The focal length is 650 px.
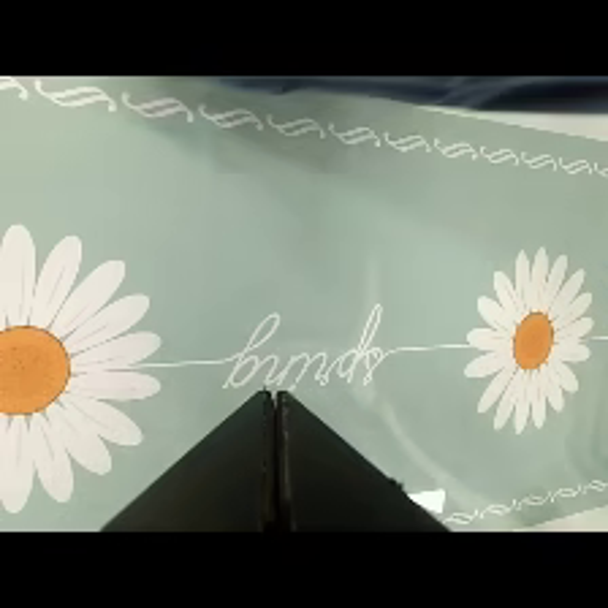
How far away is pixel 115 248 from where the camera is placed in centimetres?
28.6

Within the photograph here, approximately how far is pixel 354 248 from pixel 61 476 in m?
0.183

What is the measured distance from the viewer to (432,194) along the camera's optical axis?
36.9 cm

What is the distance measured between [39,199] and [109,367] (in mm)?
79

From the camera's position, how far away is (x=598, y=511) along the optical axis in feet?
1.631

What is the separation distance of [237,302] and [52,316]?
0.087 metres

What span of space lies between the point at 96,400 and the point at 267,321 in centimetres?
9.1

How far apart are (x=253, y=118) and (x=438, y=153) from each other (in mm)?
116

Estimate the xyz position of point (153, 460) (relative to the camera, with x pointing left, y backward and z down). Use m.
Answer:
(0.062, -0.311, 0.070)

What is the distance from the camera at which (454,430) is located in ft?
1.336

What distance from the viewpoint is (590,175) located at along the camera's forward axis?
429mm

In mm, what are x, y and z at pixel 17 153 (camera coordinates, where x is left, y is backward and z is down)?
(106, -261, -65)

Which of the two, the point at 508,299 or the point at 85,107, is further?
the point at 508,299

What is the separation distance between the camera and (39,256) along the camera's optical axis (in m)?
0.271

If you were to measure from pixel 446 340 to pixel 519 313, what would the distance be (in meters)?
0.062

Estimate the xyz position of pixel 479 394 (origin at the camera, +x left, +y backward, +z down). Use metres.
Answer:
(-0.124, -0.413, 0.051)

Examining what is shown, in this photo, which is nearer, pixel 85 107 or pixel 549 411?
pixel 85 107

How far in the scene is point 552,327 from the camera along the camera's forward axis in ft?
1.431

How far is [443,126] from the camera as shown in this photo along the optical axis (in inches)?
14.34

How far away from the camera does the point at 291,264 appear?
0.331 m

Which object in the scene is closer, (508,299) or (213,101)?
(213,101)
